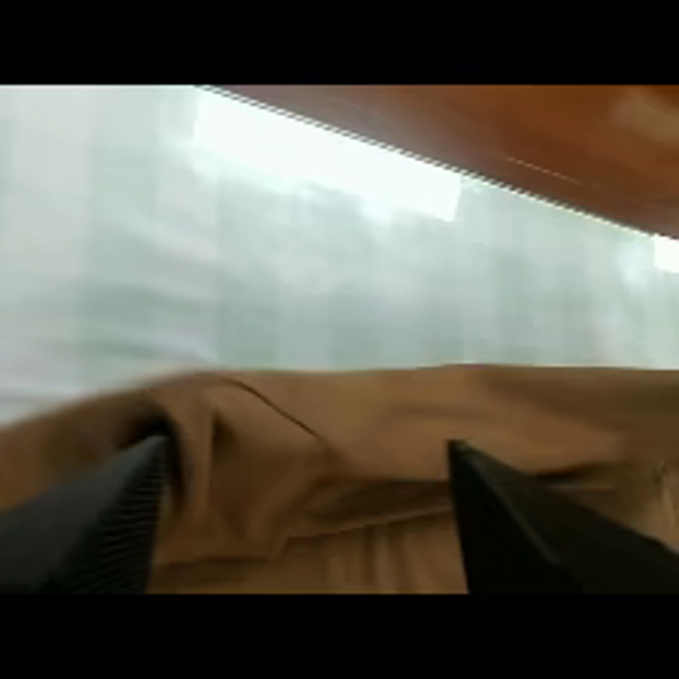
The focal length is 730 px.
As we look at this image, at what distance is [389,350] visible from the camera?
0.478 m

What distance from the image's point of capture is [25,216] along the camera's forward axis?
1.207 feet

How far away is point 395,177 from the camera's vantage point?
0.518 metres

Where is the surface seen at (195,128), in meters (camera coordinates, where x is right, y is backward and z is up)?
(-0.072, -0.436, 0.133)

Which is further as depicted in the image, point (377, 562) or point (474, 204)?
point (474, 204)

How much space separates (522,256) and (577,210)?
95 mm

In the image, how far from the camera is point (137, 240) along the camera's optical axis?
39.8cm

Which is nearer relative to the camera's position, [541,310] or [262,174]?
[262,174]

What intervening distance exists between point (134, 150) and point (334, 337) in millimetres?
162

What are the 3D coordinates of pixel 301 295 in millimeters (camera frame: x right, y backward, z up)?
(-9, -450, 35)

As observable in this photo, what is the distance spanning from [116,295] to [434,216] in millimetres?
250

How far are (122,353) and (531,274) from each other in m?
0.341

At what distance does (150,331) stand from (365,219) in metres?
0.178

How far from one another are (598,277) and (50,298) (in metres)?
0.457

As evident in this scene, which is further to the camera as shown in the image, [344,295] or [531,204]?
[531,204]

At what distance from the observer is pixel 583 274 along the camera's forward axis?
0.613 meters

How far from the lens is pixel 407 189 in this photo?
522 millimetres

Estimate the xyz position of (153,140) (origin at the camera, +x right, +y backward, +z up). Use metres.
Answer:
(-0.094, -0.418, 0.121)

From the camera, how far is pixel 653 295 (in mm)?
663

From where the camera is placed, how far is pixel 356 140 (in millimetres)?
505

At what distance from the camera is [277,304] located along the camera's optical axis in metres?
0.439
